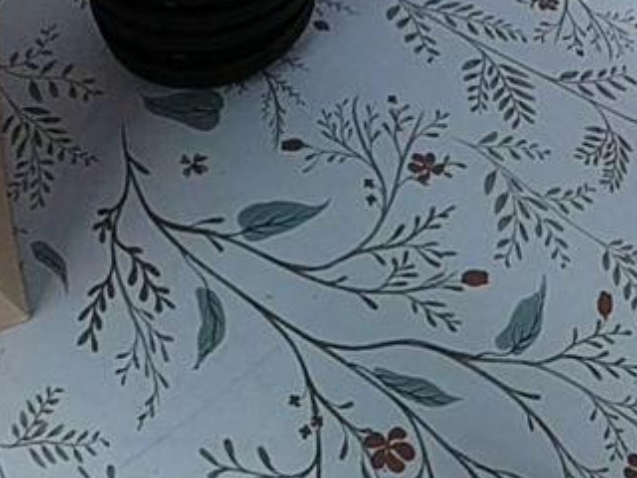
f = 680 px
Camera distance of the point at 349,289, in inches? 9.2
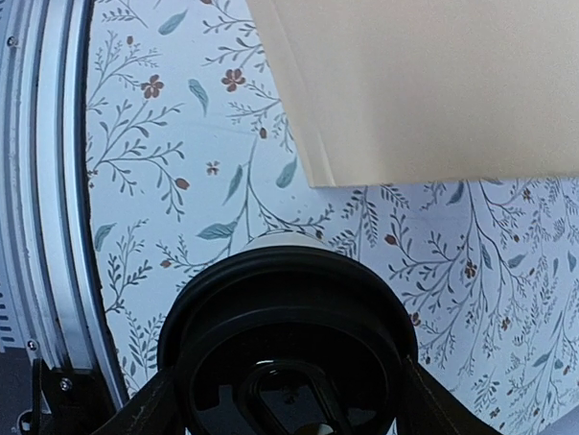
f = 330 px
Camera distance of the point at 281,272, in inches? 3.5
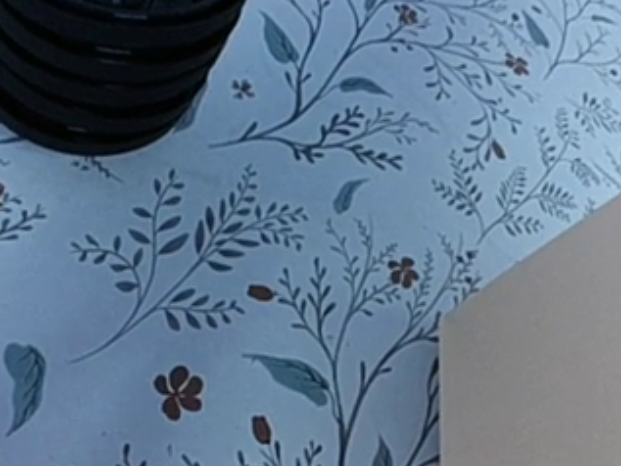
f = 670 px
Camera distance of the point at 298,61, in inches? 11.9
